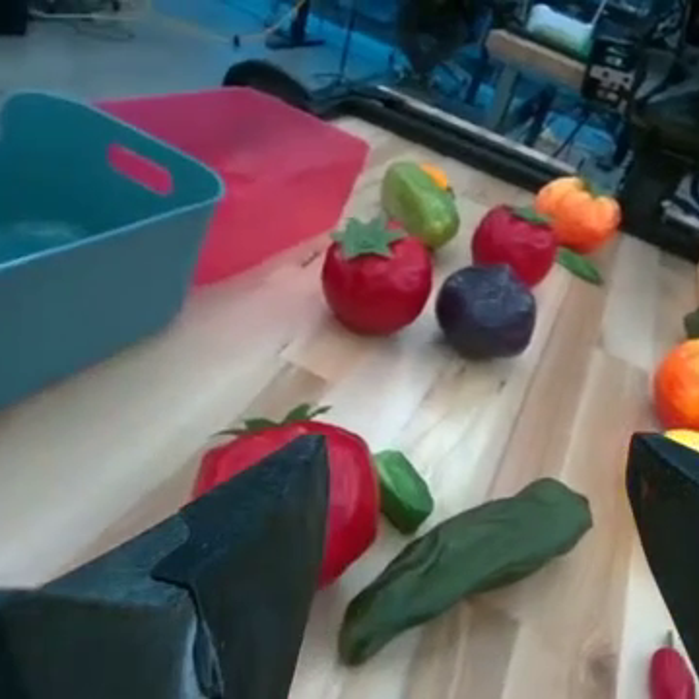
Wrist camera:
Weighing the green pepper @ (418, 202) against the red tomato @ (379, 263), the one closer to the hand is the red tomato.
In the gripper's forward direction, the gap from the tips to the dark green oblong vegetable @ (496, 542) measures 111 millimetres.
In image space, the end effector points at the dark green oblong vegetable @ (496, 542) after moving down.
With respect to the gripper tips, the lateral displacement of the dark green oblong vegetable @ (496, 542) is 19 millimetres to the right.
